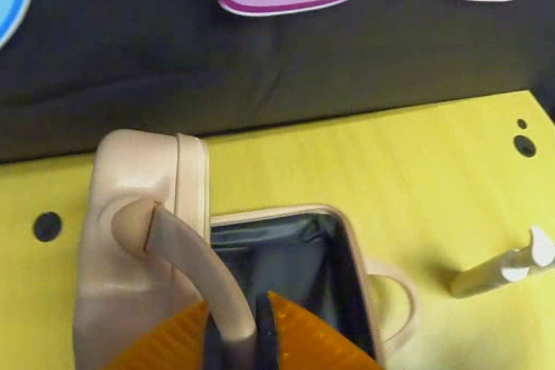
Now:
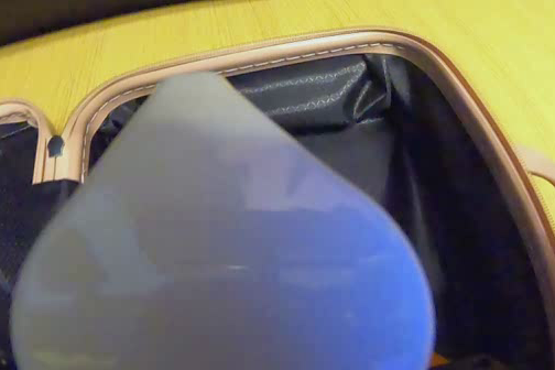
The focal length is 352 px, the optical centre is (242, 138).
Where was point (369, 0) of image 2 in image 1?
[330, 135]
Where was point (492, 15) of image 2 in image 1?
[427, 137]
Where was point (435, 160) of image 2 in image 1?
[340, 265]
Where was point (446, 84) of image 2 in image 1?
[348, 231]
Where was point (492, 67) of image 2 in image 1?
[410, 188]
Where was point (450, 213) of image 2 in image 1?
[344, 292]
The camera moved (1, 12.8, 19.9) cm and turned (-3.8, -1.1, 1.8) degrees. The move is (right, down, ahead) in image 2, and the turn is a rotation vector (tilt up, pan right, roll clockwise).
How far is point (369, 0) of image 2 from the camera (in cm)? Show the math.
Match in image 1: (330, 135)
Lens distortion: too large to triangulate
Depth by eye ≈ 34.6 cm
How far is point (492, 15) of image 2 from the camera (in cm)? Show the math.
Match in image 1: (427, 137)
Lens distortion: too large to triangulate
Depth by eye ≈ 33.6 cm
